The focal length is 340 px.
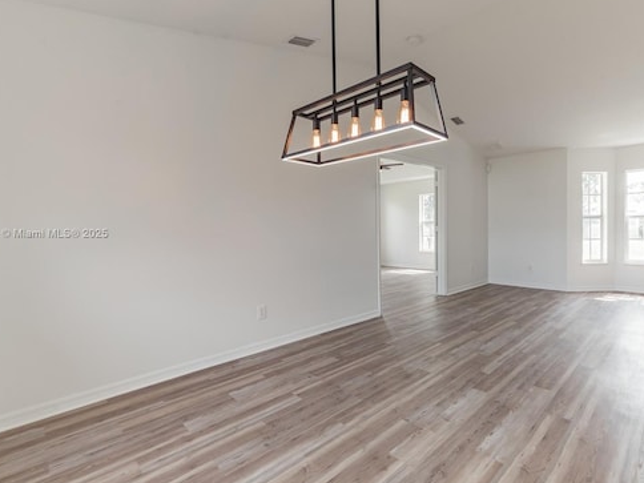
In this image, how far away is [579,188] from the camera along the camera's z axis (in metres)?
6.02

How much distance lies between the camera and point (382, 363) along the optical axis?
333cm

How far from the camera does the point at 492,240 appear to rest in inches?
283

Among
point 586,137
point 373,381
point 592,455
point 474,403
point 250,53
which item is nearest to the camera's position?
point 592,455

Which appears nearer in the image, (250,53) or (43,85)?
(43,85)

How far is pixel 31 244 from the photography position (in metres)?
2.82

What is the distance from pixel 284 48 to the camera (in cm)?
384

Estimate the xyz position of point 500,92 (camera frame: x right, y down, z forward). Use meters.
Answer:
(2.60, -2.15, 4.60)

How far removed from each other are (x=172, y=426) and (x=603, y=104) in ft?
20.2

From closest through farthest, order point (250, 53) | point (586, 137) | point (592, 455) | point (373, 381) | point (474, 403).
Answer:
point (592, 455) → point (474, 403) → point (373, 381) → point (250, 53) → point (586, 137)

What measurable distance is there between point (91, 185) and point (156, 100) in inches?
35.9

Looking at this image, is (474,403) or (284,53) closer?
(474,403)

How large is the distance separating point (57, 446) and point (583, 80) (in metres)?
6.19

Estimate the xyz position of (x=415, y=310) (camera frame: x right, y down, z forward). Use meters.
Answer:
(1.50, 1.08, 5.21)

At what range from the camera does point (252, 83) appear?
3.70m

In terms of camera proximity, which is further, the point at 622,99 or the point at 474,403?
the point at 622,99

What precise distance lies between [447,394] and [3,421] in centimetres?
323

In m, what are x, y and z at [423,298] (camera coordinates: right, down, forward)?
(1.87, 1.03, 6.00)

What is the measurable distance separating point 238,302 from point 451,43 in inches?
150

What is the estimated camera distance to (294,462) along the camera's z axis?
2.08 meters

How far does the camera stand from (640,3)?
2.71 m

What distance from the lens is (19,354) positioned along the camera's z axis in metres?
2.79

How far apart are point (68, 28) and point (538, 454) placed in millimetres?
4446
